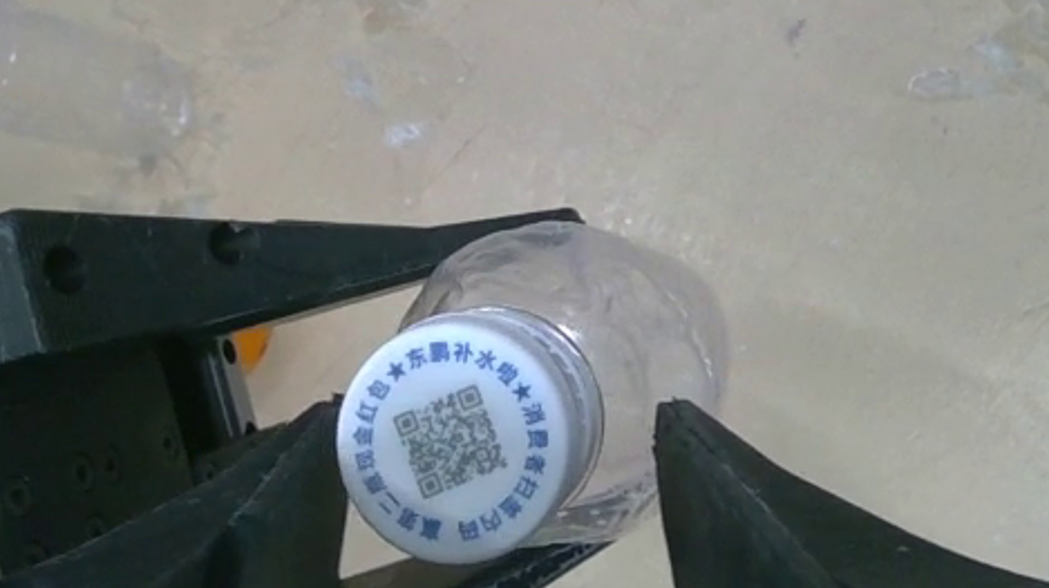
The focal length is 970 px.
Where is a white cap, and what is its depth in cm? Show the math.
Position in the image: (470, 403)
Endpoints: (383, 345), (550, 513)
Apparent size = √((550 − 383)² + (513 − 345)²) = 237 px
True size ≈ 2.8 cm
Depth = focal length × true size ÷ apparent size = 970 × 2.8 ÷ 237 = 11.5 cm
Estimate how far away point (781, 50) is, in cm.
41.9
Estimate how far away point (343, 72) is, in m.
0.51
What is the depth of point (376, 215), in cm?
48.5
